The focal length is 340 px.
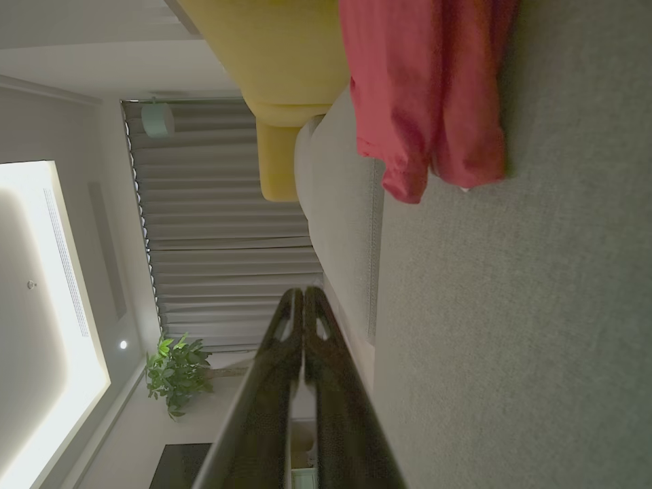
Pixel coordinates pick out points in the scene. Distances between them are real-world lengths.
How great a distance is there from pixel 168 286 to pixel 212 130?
1874mm

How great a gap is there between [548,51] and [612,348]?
11.9 centimetres

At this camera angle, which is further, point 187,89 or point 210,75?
point 187,89

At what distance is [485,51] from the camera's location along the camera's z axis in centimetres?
15.3

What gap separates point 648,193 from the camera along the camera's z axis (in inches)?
4.28

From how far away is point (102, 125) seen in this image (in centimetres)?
331.4

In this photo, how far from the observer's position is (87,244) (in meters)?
3.063

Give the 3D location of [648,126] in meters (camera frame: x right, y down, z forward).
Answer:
(0.100, -0.036, 0.109)

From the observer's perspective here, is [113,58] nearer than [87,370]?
Yes

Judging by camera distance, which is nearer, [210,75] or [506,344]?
[506,344]

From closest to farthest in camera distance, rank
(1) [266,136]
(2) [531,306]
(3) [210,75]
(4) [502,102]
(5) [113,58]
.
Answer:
(2) [531,306]
(4) [502,102]
(5) [113,58]
(3) [210,75]
(1) [266,136]

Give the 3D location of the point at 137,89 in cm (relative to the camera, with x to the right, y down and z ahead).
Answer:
(-157.7, -129.6, 277.4)

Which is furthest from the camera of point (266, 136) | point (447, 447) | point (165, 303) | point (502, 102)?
point (165, 303)

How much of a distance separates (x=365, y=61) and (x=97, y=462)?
3.624 meters

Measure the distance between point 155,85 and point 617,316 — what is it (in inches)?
124.15

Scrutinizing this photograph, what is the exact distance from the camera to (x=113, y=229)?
356.9 cm

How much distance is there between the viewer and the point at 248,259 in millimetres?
3895

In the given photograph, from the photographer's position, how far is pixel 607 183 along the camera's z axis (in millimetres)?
122

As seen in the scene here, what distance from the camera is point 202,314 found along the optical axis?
4.023 metres

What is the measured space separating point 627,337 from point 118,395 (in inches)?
167.86

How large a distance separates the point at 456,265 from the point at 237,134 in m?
3.645

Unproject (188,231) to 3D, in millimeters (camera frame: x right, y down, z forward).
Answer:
(-1566, -151, 3736)

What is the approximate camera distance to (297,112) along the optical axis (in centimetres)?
172.4
